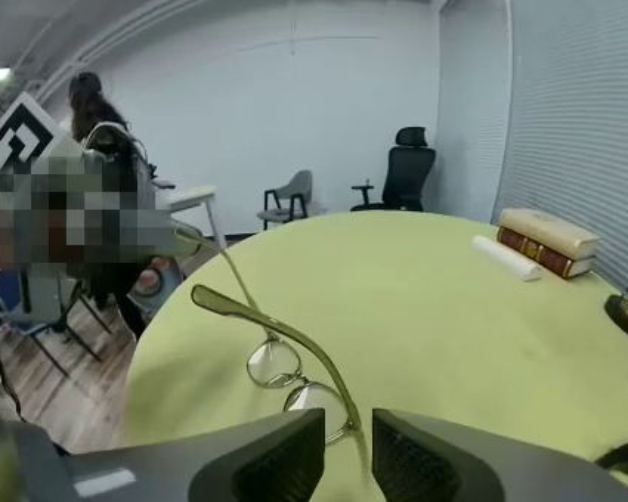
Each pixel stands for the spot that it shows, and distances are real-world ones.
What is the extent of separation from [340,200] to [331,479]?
2549mm

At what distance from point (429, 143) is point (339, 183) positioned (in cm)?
103.3

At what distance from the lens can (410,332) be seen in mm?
227

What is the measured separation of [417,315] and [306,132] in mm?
2464

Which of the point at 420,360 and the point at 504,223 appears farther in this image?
the point at 504,223

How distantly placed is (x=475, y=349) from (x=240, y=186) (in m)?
2.829

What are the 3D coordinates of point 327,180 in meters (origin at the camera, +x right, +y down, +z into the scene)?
(0.135, -0.777, 2.475)

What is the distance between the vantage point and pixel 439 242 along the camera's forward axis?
1.597 feet

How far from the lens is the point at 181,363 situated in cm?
21.7

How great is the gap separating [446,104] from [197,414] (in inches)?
92.48

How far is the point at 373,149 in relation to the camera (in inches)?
88.30

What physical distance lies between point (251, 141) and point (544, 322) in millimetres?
2786

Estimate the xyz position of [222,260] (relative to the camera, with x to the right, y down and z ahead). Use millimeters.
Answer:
(-199, 17, 479)

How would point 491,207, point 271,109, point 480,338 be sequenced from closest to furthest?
point 480,338, point 491,207, point 271,109

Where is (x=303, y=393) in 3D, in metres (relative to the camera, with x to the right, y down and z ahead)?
(-0.012, 0.123, 0.170)

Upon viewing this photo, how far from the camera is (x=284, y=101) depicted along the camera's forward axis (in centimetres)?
222.5

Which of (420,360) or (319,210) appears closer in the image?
(420,360)

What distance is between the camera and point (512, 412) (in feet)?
0.378

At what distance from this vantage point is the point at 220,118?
7.811ft

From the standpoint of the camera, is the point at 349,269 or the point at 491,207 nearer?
the point at 349,269

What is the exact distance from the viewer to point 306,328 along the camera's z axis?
25.3cm

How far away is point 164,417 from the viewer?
15.5 centimetres

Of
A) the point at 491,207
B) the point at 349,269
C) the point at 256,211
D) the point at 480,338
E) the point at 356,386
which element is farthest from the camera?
the point at 256,211
